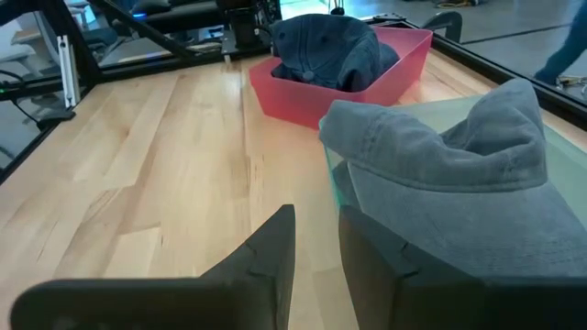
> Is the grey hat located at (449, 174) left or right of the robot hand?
The grey hat located at (449, 174) is positioned to the gripper's right.
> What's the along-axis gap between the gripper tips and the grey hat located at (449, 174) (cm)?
Moving straight along its axis, the tool tip reaches the level of the grey hat located at (449, 174) after 7.1 centimeters.
